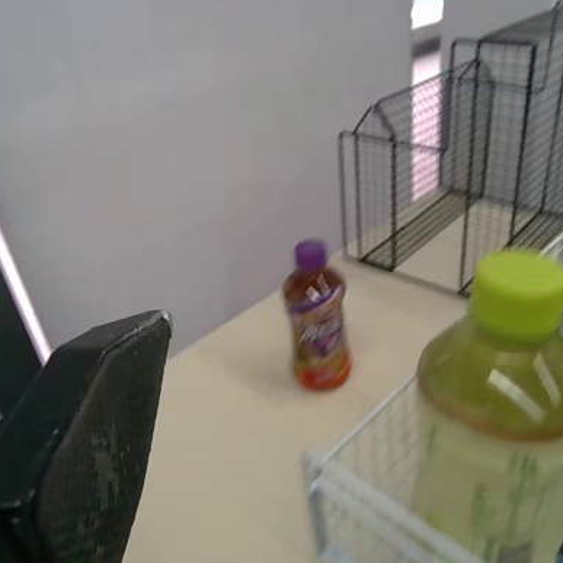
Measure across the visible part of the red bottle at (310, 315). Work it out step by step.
Real size: about 4.8 cm
Endpoints: (291, 317), (343, 313)
Size in the image = sqrt((343 - 291)^2 + (317 - 313)^2) = 52 px
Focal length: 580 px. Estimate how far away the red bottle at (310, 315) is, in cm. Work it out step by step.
Depth = focal length * real size / size in the image = 580 * 4.8 / 52 = 53.5 cm
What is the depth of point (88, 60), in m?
0.64
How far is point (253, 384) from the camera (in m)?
0.60
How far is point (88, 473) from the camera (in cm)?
6.6
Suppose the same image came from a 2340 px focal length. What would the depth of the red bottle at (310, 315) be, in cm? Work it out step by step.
Depth = focal length * real size / size in the image = 2340 * 4.8 / 52 = 216.0 cm
